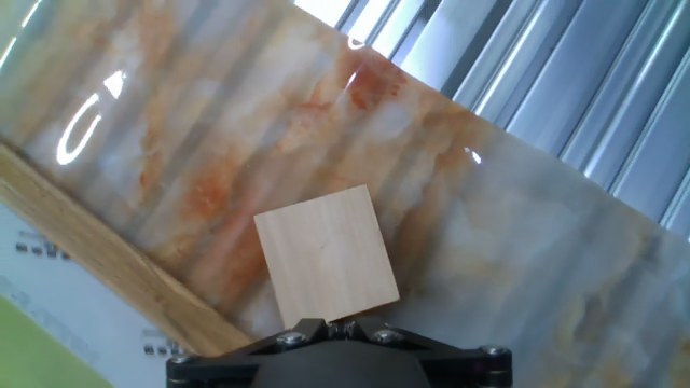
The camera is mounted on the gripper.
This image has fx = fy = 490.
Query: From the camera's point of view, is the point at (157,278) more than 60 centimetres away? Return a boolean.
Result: False
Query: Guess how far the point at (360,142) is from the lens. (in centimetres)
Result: Roughly 30.7 centimetres
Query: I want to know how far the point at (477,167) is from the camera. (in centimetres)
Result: Roughly 31.0 centimetres
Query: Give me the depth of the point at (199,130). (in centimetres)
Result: Roughly 30.2 centimetres
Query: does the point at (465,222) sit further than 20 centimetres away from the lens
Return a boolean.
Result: True
